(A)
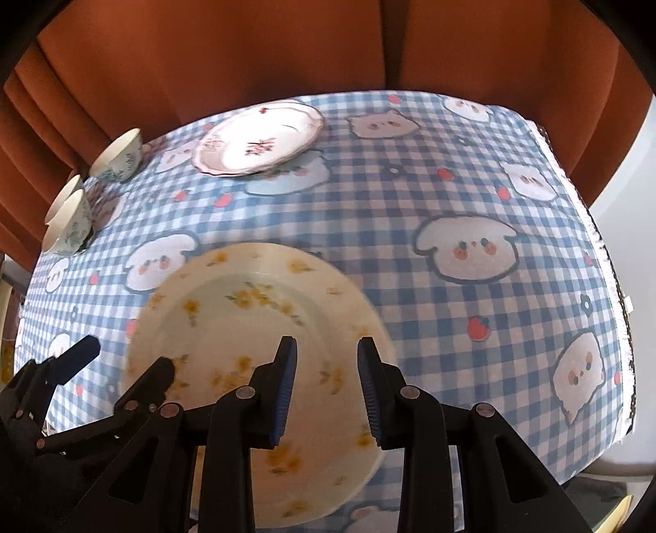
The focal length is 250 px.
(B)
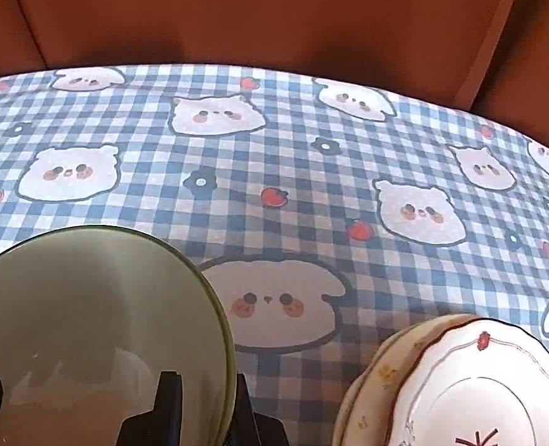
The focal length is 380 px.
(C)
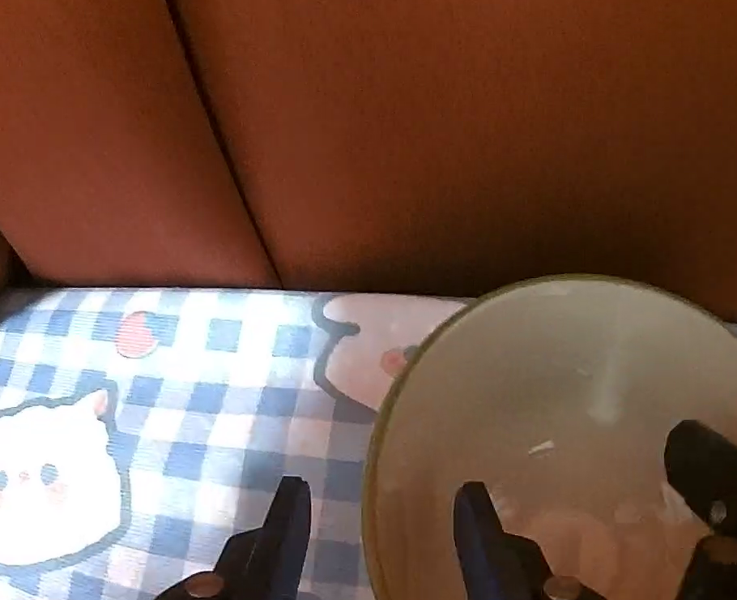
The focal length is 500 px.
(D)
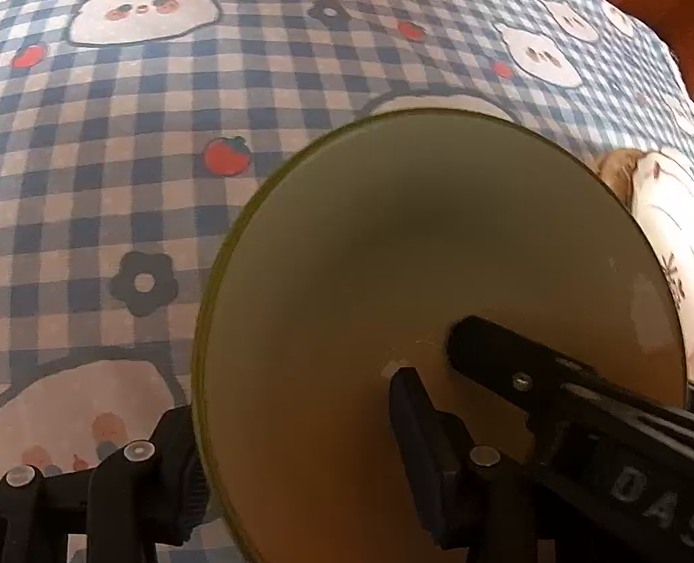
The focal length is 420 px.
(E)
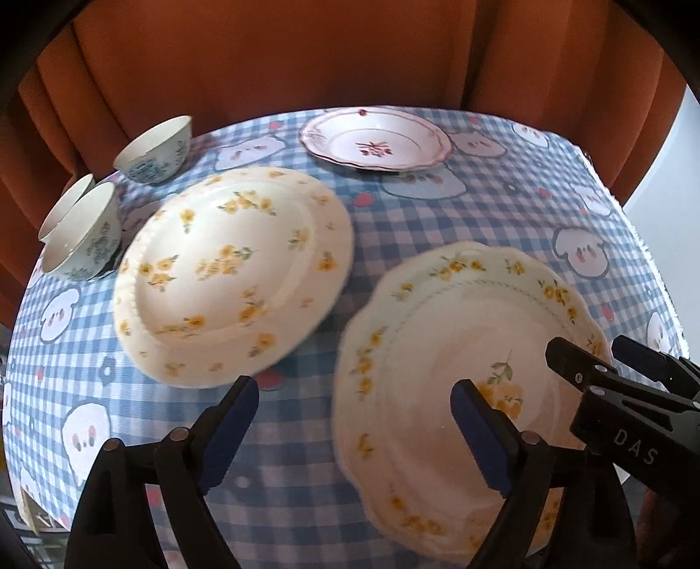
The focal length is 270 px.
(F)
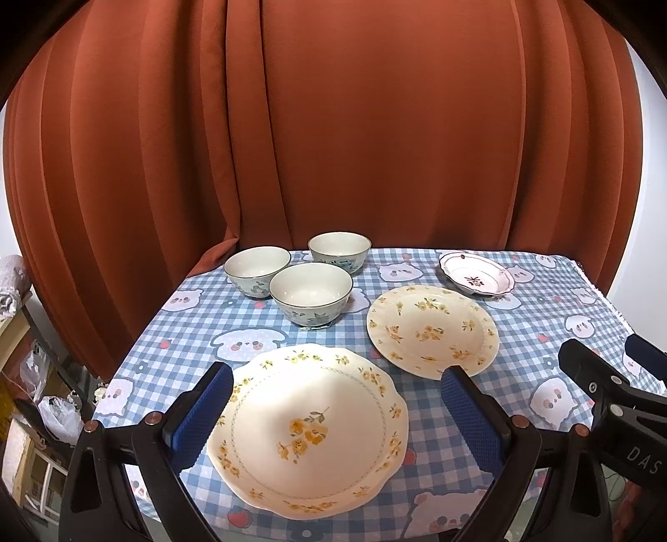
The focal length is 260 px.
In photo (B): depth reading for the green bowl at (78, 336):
14 cm
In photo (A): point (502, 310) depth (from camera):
18 cm
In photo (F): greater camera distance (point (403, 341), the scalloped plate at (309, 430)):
point (403, 341)
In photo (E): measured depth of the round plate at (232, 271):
20 cm
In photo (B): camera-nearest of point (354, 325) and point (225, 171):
point (354, 325)
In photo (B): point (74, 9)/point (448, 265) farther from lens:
point (74, 9)
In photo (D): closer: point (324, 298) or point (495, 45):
point (324, 298)
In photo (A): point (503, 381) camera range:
16 cm
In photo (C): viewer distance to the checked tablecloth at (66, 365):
20 cm
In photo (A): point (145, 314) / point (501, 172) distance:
43 cm
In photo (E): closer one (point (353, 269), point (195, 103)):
point (353, 269)
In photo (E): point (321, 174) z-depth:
27 cm
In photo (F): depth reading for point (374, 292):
49 cm
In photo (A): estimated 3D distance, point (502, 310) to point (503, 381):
6 cm
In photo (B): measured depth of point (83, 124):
37 cm
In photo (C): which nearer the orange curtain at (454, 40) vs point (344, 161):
the orange curtain at (454, 40)
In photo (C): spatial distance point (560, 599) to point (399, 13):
14 cm
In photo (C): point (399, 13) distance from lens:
12 cm
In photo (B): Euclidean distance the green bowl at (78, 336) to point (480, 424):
25 cm
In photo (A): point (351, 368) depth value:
14 cm
